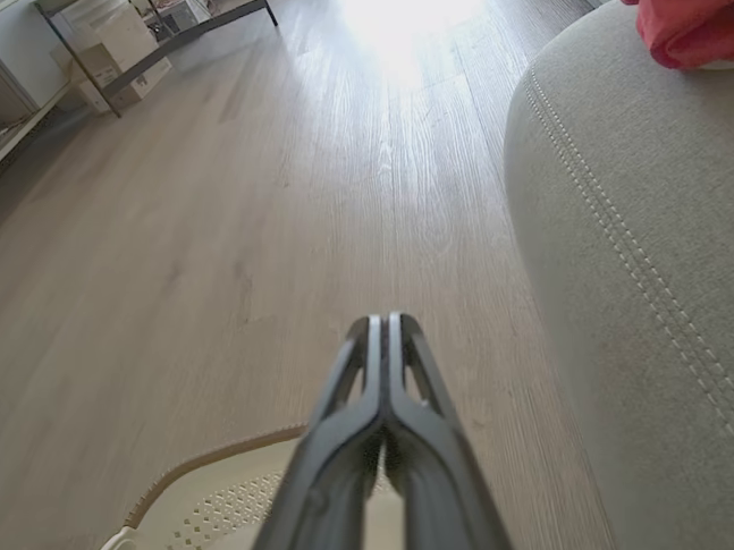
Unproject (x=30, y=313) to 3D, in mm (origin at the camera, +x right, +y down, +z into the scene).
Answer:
(-760, 87, 1295)

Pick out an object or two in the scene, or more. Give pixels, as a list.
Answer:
- metal rack (202,23)

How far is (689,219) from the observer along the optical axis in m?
0.236

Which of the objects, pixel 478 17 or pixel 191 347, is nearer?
pixel 191 347

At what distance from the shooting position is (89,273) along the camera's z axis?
1.314 metres

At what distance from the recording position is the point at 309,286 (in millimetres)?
914

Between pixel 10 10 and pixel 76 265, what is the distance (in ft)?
4.228

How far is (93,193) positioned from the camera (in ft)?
5.581

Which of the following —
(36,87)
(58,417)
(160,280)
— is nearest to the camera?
(58,417)

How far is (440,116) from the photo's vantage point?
3.711 feet

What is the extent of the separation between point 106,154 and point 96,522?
4.975 ft

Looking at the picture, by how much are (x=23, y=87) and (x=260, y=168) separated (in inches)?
50.08

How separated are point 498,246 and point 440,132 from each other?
1.268 ft

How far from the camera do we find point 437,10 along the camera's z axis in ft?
5.246

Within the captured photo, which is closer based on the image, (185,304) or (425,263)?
(425,263)

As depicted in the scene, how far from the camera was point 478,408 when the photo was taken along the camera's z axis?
622 millimetres

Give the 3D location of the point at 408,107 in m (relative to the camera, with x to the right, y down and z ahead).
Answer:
(0.092, -0.369, 1.223)

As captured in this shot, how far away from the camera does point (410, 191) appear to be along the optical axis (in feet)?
3.233
